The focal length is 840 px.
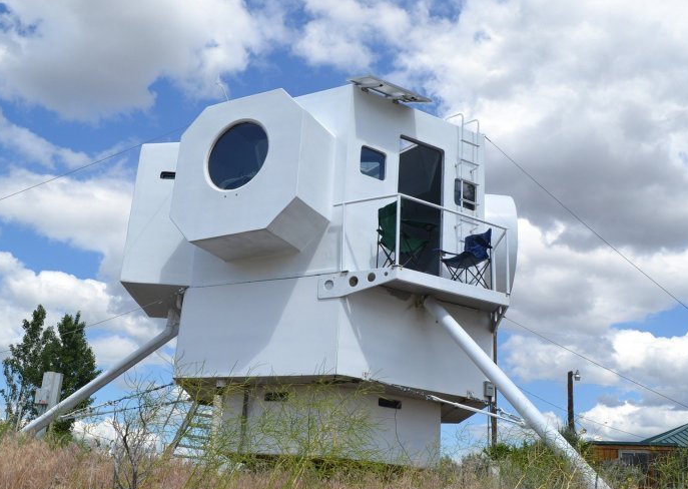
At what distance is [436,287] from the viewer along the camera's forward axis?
637 inches

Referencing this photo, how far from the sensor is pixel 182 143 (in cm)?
1764

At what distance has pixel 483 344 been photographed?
59.3ft

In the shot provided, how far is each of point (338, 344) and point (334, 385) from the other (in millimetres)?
831

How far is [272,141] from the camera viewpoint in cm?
1620

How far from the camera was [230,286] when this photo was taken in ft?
56.4

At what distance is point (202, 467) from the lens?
800cm

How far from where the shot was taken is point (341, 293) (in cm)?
1575

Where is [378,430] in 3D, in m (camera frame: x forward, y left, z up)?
(15.85, -0.64, -3.50)

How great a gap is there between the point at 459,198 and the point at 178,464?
11141mm

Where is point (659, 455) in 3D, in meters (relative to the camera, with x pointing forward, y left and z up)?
(12.50, -4.69, -3.13)

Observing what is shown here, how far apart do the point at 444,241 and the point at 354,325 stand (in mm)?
3068

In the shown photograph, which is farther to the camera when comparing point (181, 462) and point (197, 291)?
point (197, 291)

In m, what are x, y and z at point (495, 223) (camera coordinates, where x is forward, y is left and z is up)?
(18.69, -3.37, 0.46)

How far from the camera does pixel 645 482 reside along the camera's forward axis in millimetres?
12244

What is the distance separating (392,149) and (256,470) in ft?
32.4

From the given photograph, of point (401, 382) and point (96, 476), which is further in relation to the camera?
point (401, 382)

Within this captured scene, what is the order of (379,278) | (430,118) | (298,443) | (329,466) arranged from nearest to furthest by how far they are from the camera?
(298,443), (329,466), (379,278), (430,118)

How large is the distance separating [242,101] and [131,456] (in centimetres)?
1164

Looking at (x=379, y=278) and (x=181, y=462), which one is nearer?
(x=181, y=462)

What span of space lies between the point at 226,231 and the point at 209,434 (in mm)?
8654

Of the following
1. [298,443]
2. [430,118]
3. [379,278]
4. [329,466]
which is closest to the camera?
[298,443]

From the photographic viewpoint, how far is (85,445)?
9.87m
